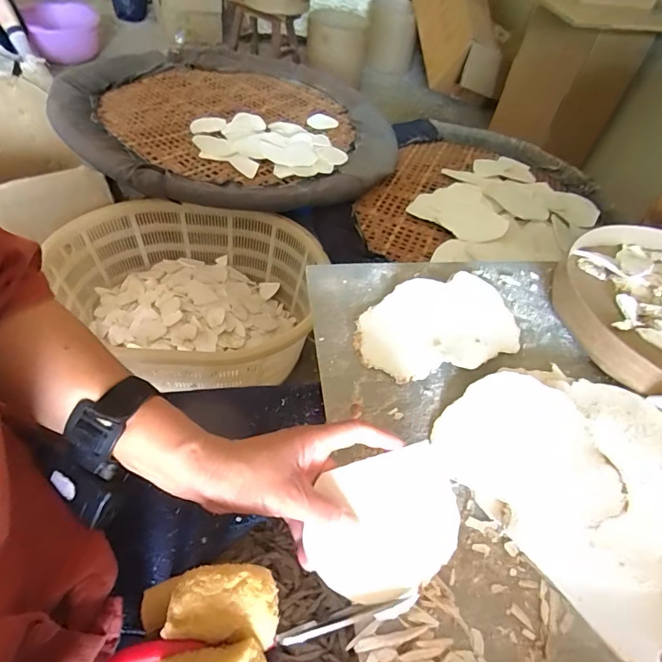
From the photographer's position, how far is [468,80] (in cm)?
199.0

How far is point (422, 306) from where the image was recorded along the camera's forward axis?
0.491m

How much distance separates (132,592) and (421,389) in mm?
305

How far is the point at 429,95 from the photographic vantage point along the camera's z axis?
2385mm

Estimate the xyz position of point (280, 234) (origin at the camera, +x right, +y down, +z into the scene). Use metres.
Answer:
(-0.124, -0.238, 1.067)

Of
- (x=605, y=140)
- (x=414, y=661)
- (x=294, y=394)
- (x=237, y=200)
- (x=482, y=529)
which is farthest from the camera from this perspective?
(x=605, y=140)

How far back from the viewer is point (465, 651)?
30.3 cm

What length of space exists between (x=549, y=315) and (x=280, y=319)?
726 mm

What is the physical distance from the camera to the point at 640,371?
16.75 inches

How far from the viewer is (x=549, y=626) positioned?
0.319 metres

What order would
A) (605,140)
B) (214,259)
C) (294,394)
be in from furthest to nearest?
(605,140) → (214,259) → (294,394)

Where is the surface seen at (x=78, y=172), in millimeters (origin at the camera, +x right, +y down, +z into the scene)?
(-570, -358, 977)

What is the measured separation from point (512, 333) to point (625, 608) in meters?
0.264

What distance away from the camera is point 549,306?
52.5 cm

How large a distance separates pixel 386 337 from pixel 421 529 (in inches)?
8.01

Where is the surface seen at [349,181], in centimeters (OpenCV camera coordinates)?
(4.6, -37.0, 106.8)

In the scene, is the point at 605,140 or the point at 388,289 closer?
the point at 388,289

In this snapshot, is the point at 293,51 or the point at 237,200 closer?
the point at 237,200

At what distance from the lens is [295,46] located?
7.921ft

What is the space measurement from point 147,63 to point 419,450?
1616 millimetres

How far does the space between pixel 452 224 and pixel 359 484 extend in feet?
2.745

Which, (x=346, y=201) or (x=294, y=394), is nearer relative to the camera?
(x=294, y=394)

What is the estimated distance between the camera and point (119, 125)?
112.0 centimetres
